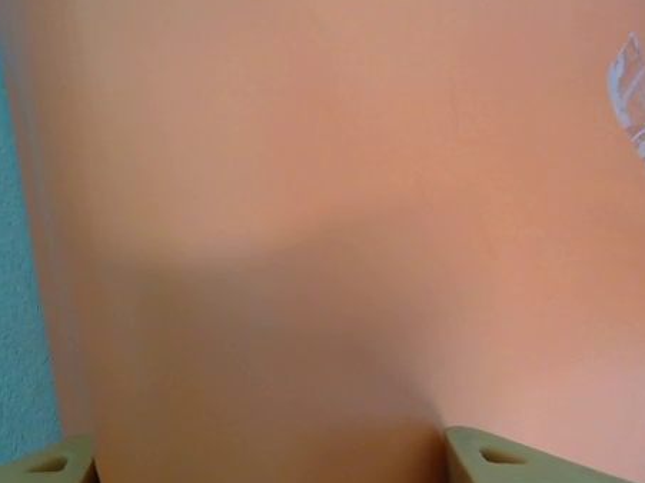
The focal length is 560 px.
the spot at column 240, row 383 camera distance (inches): 2.6
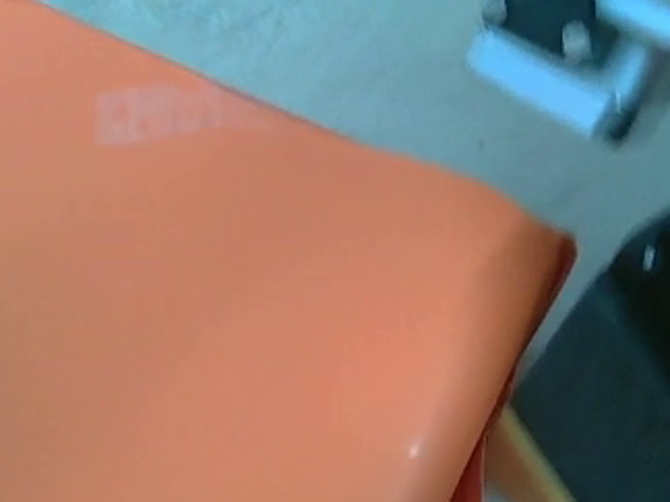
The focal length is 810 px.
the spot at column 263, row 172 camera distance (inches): 7.5
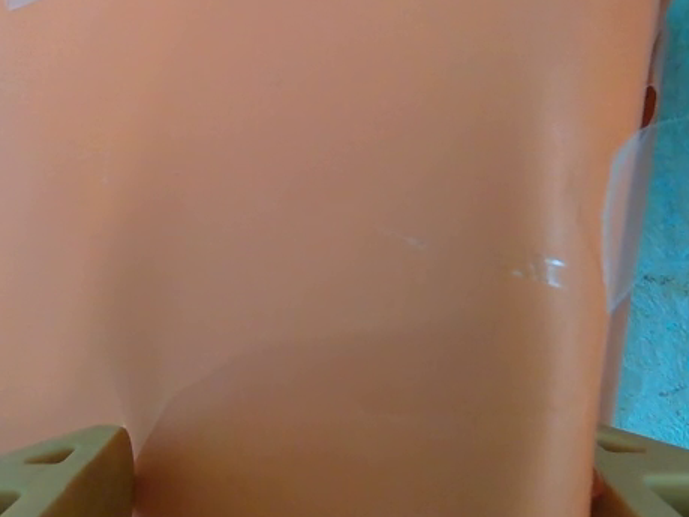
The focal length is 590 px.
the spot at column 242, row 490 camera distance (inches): 3.2
